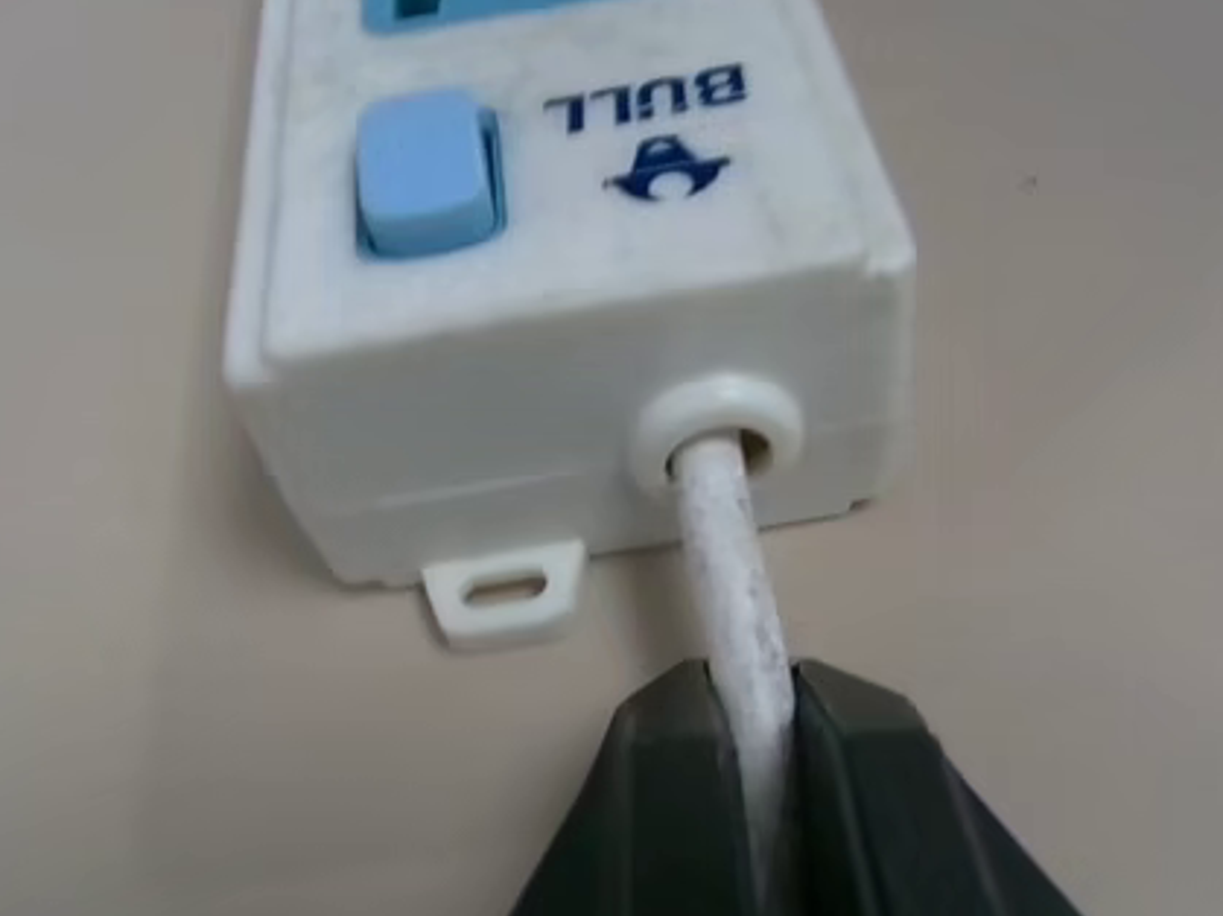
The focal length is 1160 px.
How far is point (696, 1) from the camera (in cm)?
11.1
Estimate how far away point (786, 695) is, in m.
0.090
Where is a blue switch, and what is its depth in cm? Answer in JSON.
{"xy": [424, 147], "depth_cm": 9.7}
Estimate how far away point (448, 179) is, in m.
0.094
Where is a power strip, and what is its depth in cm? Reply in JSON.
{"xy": [573, 223], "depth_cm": 9.5}
